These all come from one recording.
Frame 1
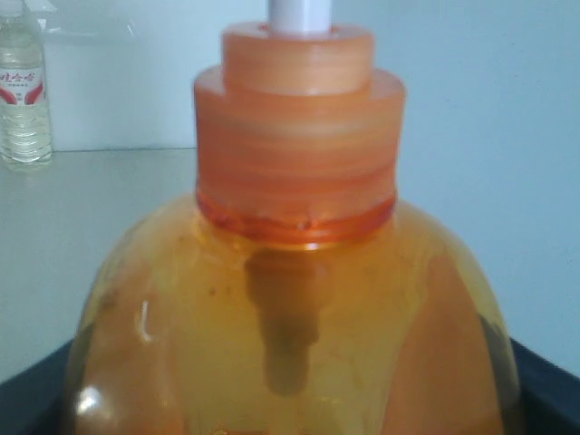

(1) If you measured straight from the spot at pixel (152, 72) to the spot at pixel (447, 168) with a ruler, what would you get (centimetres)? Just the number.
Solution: 45.3
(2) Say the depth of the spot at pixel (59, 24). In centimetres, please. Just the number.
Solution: 60.5
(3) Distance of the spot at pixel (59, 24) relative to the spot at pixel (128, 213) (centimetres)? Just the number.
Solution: 26.9
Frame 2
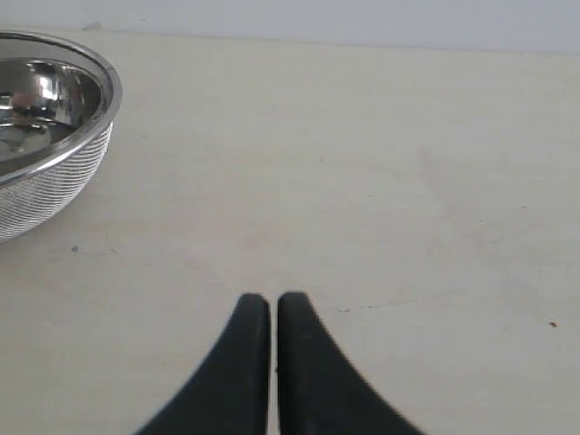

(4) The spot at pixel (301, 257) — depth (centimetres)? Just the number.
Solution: 38.5
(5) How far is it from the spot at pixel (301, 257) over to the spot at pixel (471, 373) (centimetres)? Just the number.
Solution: 12.2
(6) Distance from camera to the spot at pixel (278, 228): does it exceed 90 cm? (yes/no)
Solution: no
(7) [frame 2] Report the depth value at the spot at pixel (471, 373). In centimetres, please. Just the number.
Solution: 32.3
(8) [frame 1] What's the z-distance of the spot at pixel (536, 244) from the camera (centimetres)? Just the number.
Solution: 41.4
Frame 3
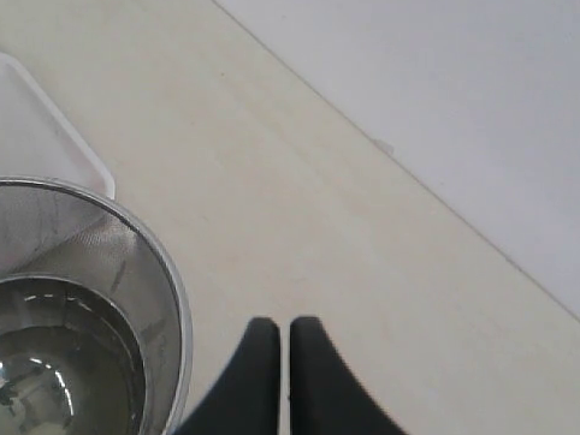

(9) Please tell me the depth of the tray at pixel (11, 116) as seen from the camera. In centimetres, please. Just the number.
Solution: 46.8
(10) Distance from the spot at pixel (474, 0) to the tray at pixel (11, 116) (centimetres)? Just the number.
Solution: 35.3
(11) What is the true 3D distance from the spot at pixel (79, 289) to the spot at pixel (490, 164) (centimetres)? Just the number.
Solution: 28.1
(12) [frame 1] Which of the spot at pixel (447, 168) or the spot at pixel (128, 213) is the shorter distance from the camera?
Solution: spot at pixel (447, 168)
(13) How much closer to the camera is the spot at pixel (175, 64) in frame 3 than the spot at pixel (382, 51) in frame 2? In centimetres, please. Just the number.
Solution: 13.6
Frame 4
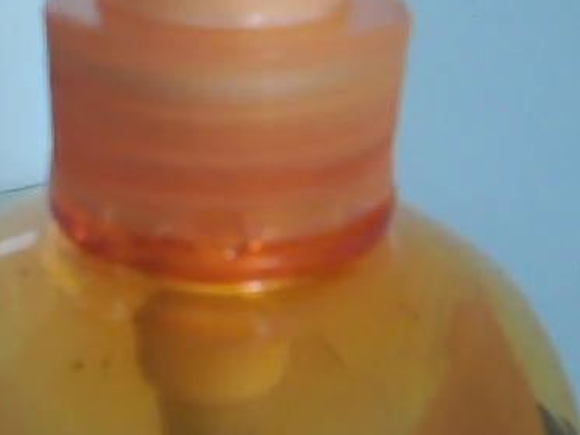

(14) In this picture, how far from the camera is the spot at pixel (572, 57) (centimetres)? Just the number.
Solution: 43.3
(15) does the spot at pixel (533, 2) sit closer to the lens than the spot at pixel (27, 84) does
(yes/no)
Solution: yes
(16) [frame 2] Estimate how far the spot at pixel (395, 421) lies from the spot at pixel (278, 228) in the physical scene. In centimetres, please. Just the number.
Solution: 33.1
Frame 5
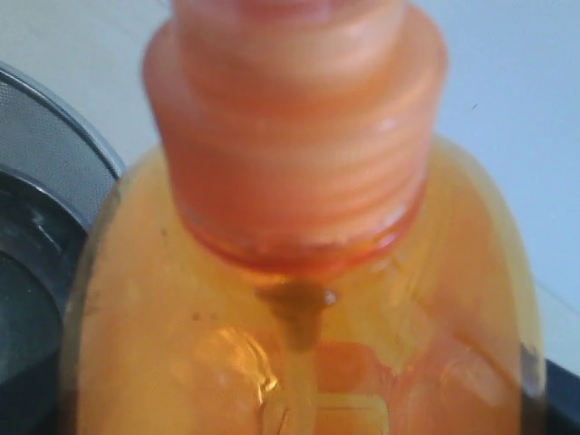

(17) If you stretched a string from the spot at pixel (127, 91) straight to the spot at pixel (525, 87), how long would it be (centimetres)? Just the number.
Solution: 27.4
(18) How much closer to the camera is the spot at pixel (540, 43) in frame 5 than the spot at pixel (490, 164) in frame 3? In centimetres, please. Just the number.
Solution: 10.7
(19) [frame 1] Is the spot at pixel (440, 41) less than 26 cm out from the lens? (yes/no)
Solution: no
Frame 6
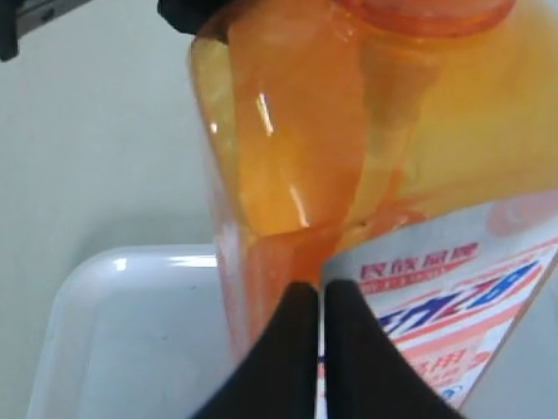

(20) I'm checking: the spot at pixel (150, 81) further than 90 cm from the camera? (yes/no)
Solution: no
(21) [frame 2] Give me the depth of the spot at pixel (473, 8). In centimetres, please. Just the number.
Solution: 62.7
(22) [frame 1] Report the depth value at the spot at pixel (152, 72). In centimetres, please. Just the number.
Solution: 68.4
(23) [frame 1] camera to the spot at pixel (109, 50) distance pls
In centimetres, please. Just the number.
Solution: 64.3
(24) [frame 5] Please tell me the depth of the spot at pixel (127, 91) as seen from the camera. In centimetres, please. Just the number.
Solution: 30.0
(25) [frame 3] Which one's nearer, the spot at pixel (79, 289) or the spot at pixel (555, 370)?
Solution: spot at pixel (79, 289)
